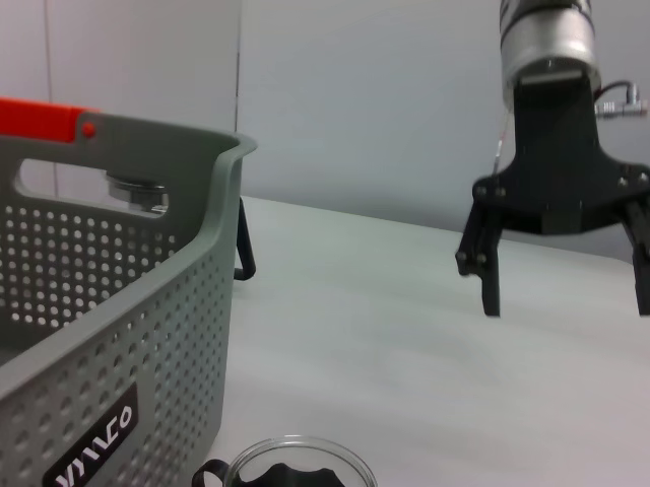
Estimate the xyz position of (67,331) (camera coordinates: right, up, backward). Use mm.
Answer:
(-81, -27, -201)

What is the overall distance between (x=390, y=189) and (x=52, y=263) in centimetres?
57.8

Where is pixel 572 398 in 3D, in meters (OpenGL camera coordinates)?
(0.198, -0.118, -0.486)

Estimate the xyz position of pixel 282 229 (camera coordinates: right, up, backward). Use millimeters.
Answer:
(-47, 23, -811)

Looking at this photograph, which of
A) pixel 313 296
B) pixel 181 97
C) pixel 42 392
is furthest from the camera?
pixel 181 97

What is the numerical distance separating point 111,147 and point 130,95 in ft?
0.971

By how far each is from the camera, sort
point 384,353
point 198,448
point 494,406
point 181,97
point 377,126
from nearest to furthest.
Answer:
1. point 198,448
2. point 494,406
3. point 384,353
4. point 181,97
5. point 377,126

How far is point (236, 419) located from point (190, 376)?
118mm

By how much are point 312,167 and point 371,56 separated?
18.2cm

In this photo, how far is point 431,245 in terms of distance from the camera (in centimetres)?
80.6

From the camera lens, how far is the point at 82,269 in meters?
0.429

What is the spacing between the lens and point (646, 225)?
0.340 metres

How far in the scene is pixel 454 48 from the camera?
0.840 metres

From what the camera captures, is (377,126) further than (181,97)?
Yes

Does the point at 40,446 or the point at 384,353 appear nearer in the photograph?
the point at 40,446

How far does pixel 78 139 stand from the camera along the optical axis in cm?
40.3

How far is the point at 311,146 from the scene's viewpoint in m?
0.925

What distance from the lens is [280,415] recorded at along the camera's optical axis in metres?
0.429

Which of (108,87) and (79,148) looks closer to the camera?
(79,148)

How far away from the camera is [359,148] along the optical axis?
0.911m

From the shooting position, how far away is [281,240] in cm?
76.7

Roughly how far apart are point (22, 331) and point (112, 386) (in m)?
0.255

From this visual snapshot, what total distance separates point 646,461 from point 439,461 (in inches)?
5.70
